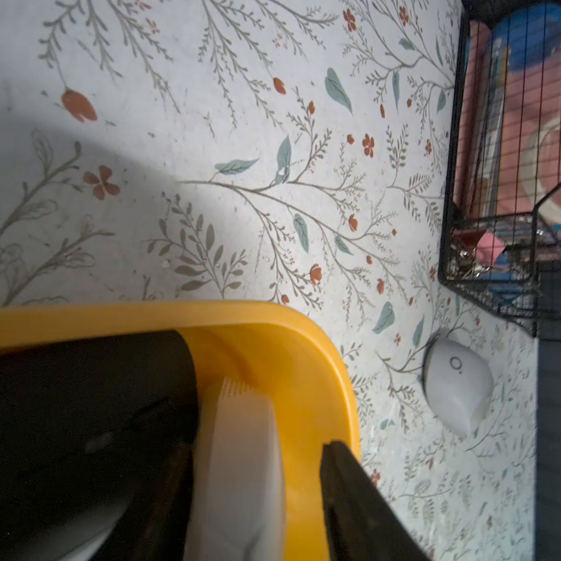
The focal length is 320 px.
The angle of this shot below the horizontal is 46 degrees.
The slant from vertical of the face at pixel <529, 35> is 3 degrees.
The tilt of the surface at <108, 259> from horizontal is 0 degrees.
